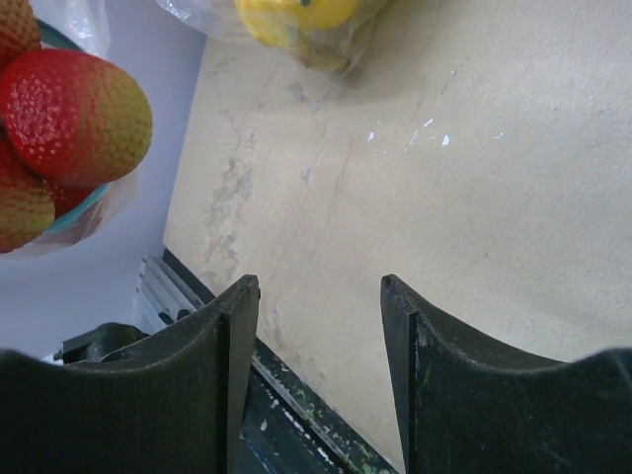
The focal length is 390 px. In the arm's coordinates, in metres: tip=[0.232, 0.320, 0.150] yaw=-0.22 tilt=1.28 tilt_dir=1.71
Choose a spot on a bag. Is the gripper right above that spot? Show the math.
Bag: at (323, 34)
Spot straight below the gripper: (489, 298)
Error right in the picture ≈ -0.075 m
Error up in the picture ≈ 0.198 m
Picture right, in the arm's axes = (cos(yaw), sin(yaw)) = (cos(-0.22), sin(-0.22)) = (0.976, -0.218)
Picture up, in the arm's axes = (-sin(yaw), cos(yaw)) = (0.218, 0.976)
Move = error right × picture right + error up × picture up = -0.075 × (0.976, -0.218) + 0.198 × (0.218, 0.976) = (-0.030, 0.210) m
Target = tip + move = (0.232, 0.320) + (-0.030, 0.210) = (0.202, 0.530) m
Distance to move = √((-0.030)² + 0.210²) = 0.212 m
Lined up (within 0.02 m)? 0.212 ≥ 0.02, so no
